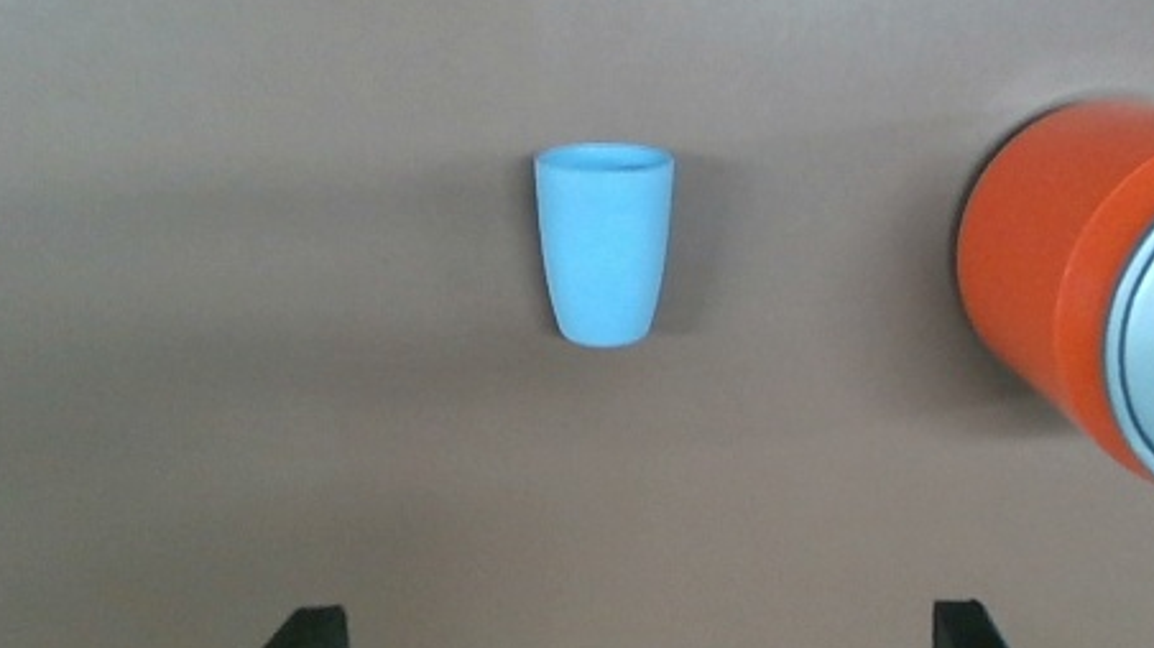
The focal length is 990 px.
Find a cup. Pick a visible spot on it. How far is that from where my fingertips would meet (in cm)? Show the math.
Where the fingertips would meet: pixel (643, 618), depth ≈ 16.4 cm
Cup: pixel (603, 243), depth ≈ 54.1 cm
Forward = object depth − fingertip depth = 54.1 − 16.4 = 37.7 cm
Right of the fingertips ≈ -4.6 cm
Down from the fingertips ≈ -6.8 cm
Total distance = √(forward² + right² + down²) = √(37.7² + (-4.6)² + (-6.8)²) = 38.6 cm
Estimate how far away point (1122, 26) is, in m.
0.59
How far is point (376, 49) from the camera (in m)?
0.58
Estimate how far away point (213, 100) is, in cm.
58.4
